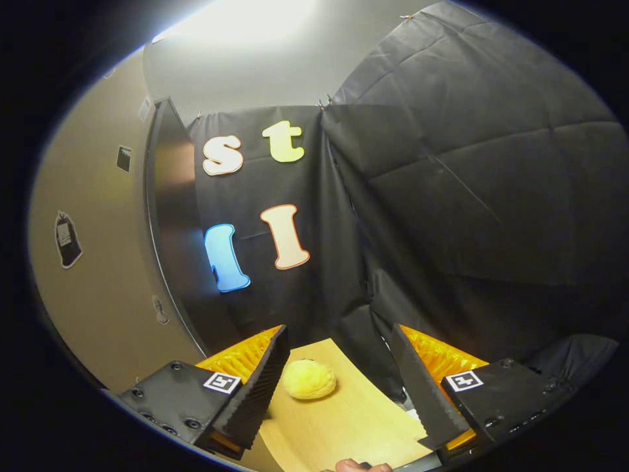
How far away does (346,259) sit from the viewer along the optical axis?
3.316ft

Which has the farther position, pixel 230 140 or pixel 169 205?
pixel 230 140

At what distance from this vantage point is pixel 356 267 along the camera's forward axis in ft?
3.30

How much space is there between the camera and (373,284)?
98.7 centimetres

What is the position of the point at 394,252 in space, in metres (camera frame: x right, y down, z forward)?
(0.311, 0.071, 0.779)

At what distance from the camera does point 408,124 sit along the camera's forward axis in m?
0.49

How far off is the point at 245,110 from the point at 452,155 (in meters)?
1.05

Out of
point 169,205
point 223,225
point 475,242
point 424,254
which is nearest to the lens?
point 169,205

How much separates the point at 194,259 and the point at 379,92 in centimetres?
80.3

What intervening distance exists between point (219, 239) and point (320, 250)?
47.6 centimetres

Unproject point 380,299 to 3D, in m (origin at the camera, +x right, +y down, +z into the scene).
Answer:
(0.317, 0.352, 0.947)

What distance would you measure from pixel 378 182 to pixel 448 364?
2.361 ft

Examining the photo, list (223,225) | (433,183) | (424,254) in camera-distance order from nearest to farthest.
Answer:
(433,183)
(424,254)
(223,225)

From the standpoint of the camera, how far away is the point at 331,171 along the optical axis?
1.03m

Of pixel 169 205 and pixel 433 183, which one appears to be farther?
pixel 433 183

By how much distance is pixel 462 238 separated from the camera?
444 millimetres

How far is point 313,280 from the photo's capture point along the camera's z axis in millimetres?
1003

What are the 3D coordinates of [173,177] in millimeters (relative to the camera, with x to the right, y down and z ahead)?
(-313, -145, 369)

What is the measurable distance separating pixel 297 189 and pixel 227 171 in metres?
0.36

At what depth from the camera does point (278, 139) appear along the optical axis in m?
0.97

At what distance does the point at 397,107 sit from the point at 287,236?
2.456 ft

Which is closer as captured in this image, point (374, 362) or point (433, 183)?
point (433, 183)

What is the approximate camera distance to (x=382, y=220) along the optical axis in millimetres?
798
